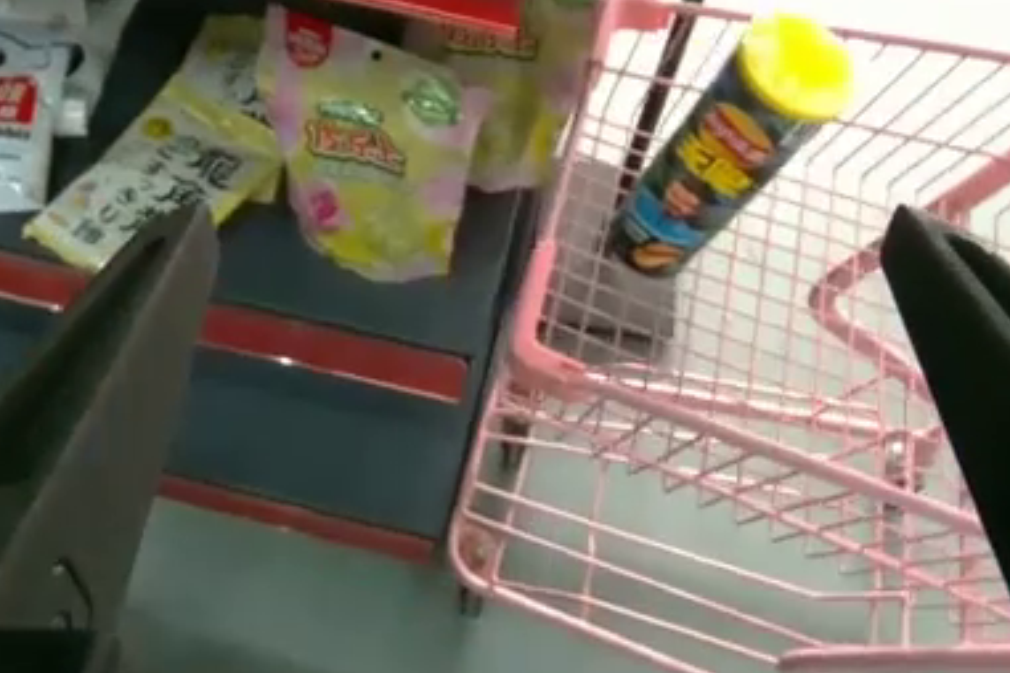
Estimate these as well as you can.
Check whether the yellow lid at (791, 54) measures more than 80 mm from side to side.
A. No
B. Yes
A
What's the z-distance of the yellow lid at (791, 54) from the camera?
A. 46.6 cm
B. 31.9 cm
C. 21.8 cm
A
